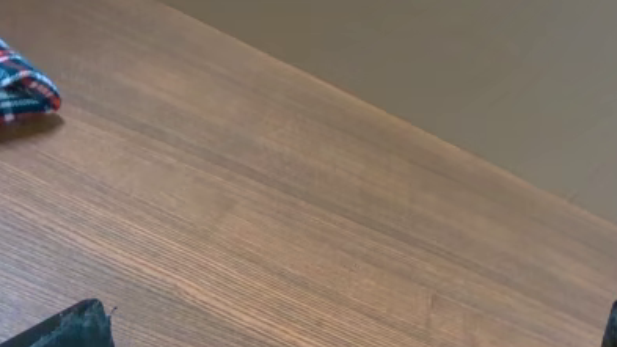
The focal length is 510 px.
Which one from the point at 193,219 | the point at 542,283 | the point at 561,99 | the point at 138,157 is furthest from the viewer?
the point at 561,99

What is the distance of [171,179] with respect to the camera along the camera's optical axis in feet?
1.243

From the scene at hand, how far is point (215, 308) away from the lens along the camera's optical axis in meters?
0.305

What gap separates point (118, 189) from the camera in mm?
353

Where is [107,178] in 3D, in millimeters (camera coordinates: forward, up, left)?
(356, -3, 133)

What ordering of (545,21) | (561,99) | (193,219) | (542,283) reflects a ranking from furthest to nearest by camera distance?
1. (561,99)
2. (545,21)
3. (542,283)
4. (193,219)

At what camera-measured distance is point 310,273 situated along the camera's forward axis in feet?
1.161

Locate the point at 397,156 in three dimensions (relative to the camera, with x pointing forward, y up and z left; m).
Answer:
(0.541, 0.019, -0.097)

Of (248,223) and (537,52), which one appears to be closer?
(248,223)

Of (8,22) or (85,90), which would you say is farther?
(8,22)

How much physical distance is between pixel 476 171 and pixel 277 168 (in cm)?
26.7

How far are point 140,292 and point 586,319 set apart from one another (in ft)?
1.214

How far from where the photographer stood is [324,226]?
1.312ft

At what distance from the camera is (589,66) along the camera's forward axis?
20.87 inches

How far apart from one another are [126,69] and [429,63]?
12.74 inches

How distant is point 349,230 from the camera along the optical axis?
1.338ft

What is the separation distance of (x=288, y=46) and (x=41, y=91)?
12.30 inches

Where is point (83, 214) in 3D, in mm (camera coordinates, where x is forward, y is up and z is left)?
(325, -24, 134)

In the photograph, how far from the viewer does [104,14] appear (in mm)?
542

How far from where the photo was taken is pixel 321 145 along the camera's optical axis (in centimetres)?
49.7

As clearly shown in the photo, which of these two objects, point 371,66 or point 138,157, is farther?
point 371,66

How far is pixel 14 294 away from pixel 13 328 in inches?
0.78

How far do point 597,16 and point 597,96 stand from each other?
92mm
